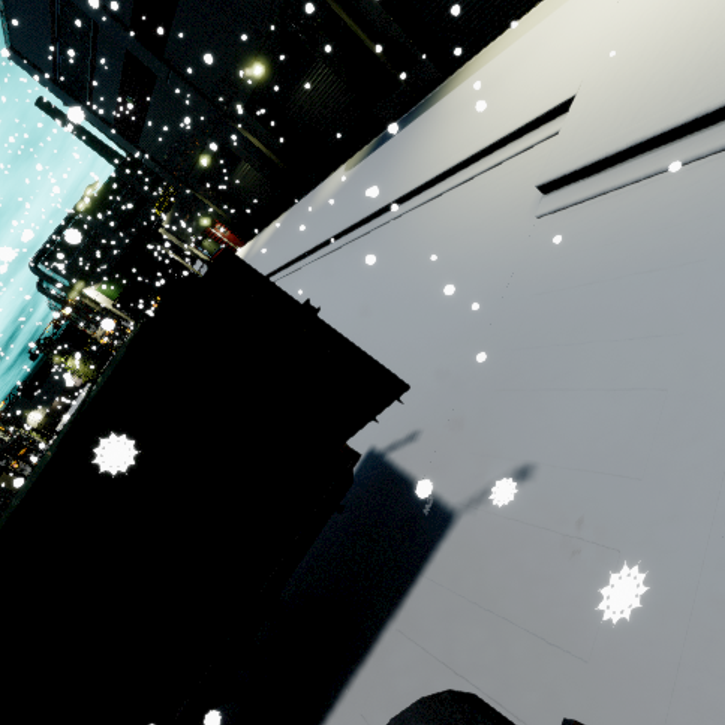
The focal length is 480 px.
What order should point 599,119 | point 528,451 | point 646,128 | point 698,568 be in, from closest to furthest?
point 698,568
point 528,451
point 646,128
point 599,119

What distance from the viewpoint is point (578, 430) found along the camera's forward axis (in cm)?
463

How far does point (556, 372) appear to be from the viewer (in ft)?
17.1

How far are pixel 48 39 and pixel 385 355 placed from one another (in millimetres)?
24436

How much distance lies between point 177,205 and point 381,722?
31372 mm

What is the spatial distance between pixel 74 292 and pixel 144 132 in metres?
43.9

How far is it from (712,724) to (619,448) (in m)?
1.91

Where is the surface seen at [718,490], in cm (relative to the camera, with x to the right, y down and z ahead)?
(246, 89, 352)

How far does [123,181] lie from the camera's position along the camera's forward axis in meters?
64.4

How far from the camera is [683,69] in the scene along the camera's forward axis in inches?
241

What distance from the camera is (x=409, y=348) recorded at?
7829mm

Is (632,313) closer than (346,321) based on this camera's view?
Yes

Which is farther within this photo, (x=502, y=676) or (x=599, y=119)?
(x=599, y=119)

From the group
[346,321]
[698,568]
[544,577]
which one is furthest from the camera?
[346,321]

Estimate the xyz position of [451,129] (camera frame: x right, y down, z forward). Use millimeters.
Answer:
(2071, -5535, 11604)

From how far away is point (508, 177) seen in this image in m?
8.60

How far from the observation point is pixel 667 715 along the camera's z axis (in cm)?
304

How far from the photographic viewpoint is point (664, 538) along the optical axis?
359 centimetres

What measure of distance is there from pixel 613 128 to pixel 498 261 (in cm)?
215

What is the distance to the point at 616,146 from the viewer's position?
622 cm

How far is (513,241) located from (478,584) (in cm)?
491

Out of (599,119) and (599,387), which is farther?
(599,119)

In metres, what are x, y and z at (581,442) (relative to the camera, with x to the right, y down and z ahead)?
(1.99, 0.73, 4.53)
